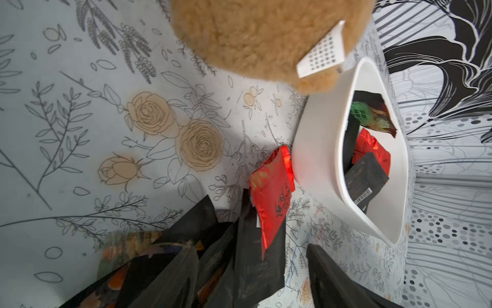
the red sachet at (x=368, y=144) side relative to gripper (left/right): right
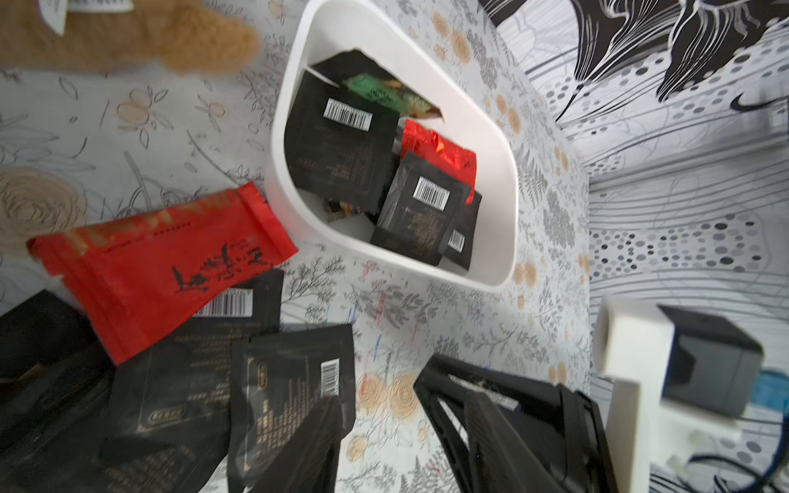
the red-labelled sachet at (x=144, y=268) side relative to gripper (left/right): left
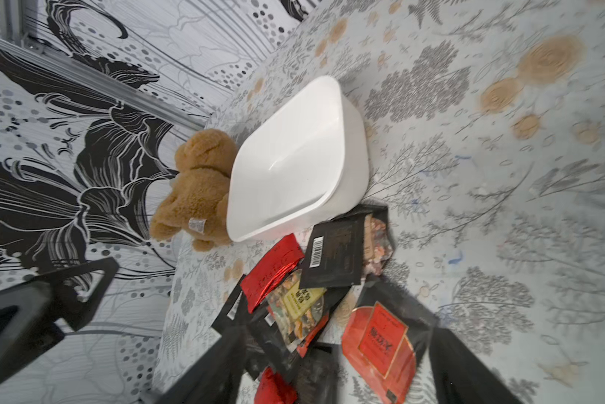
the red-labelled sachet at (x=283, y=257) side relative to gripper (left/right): left
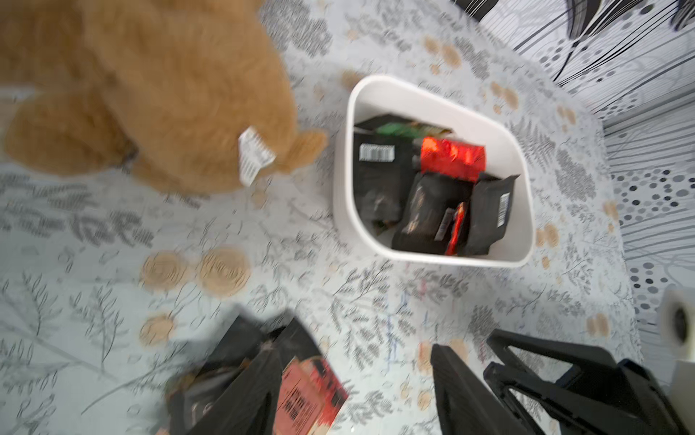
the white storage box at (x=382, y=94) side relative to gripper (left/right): right
